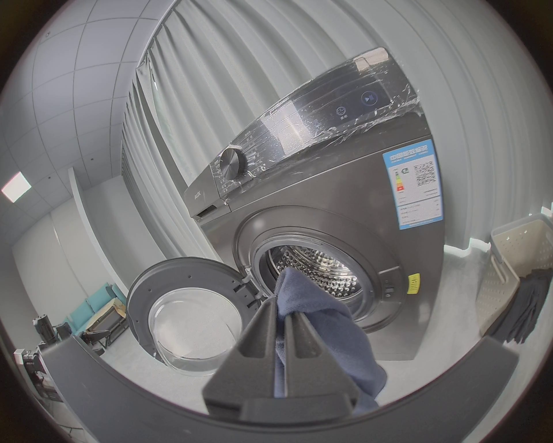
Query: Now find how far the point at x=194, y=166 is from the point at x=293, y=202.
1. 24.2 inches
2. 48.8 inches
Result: 2
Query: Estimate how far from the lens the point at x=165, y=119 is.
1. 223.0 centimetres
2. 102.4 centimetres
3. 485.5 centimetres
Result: 2
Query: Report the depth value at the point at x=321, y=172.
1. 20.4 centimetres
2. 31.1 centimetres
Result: 1
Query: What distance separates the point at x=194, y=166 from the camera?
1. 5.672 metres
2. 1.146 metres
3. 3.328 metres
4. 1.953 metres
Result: 2
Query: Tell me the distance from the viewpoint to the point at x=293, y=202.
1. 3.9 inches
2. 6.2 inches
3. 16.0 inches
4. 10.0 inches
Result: 4
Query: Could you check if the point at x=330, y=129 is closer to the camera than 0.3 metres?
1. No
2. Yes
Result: 2
